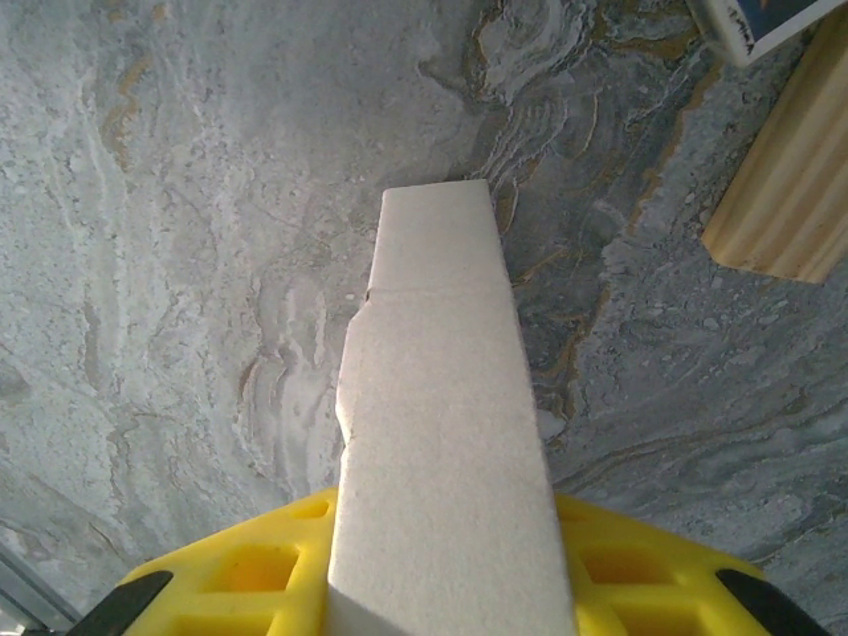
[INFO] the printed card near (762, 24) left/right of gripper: Right
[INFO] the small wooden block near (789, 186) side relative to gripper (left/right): Right
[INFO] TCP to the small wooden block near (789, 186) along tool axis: 0.054 m
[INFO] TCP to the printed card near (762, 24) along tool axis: 0.043 m
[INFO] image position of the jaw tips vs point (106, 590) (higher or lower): Higher
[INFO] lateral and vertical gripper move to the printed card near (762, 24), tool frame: 0.061 m right; 0.080 m up
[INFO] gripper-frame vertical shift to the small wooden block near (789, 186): 0.048 m up
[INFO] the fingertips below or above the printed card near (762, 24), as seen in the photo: Below
